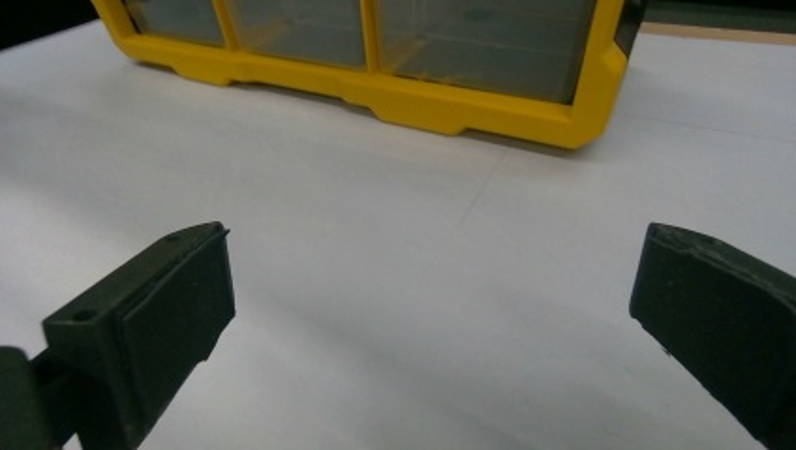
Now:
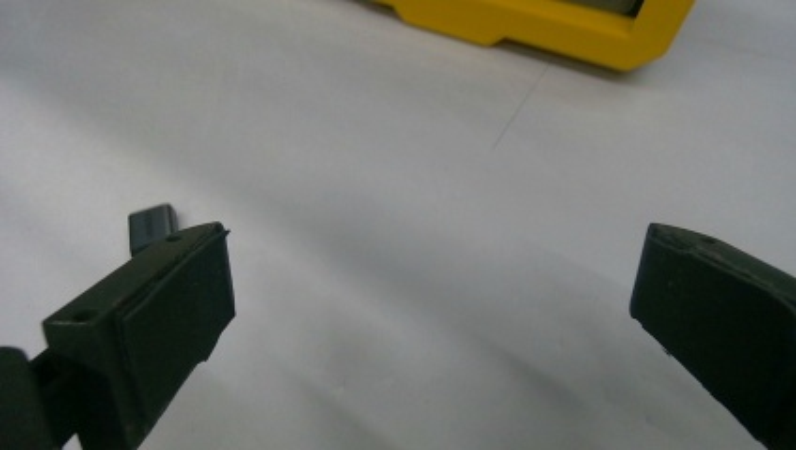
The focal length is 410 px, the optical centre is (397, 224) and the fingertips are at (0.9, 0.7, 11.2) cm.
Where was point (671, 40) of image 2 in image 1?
[605, 121]
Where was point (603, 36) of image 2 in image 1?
[548, 122]
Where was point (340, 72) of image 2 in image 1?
[324, 166]
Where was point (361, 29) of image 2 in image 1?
[342, 128]
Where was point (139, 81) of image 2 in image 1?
[146, 184]
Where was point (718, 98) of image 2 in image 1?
[659, 166]
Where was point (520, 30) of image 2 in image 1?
[479, 121]
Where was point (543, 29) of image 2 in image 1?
[497, 119]
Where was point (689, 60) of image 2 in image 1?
[632, 136]
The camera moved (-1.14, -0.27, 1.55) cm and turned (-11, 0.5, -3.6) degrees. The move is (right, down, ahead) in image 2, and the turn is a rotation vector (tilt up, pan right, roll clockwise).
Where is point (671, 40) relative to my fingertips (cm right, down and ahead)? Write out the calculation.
In image 1: (605, 121)
Lens distortion: small
With the camera's turn undone = (605, 121) rotated by (11, -0.5, 3.6) degrees = (623, 47)
Shift in x = 623 − 671 = -48 px
Pixels from centre = 623 − 397 = 226 px
Depth = (focal length × move right − pixels from centre × move ahead) ÷ shift = (410 × (-1.14) − 226 × 1.55) ÷ (-48) = (-467.4 − 350.3) ÷ (-48) = -817.7 ÷ (-48) = 17.0 cm
Right of the camera ≈ 11.5 cm
Down from the camera ≈ -7.8 cm
Offset = (right, down, depth) − fingertips = (11.5, -7.8, 17.0) − (0.9, 0.7, 11.2) = (10.6, -8.5, 5.8) cm
Between the fingers? no
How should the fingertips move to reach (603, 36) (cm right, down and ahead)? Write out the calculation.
In image 1: (548, 122)
Lens distortion: small
With the camera's turn undone = (548, 122) rotated by (11, -0.5, 3.6) degrees = (563, 44)
Shift in x = 563 − 603 = -40 px
Pixels from centre = 563 − 397 = 166 px
Depth = (focal length × move right − pixels from centre × move ahead) ÷ shift = (410 × (-1.14) − 166 × 1.55) ÷ (-40) = (-467.4 − 257.3) ÷ (-40) = -724.7 ÷ (-40) = 18.1 cm
Right of the camera = (x − centre x) × depth ÷ focal length = (603 − 397) × 18.1 ÷ 410 = 9.1 cm
Down from the camera = (y − centre y) × depth ÷ focal length = (36 − 224) × 18.1 ÷ 410 = -8.3 cm
Offset = (right, down, depth) − fingertips = (9.1, -8.3, 18.1) − (0.9, 0.7, 11.2) = (8.2, -9.0, 6.9) cm
Between the fingers? no
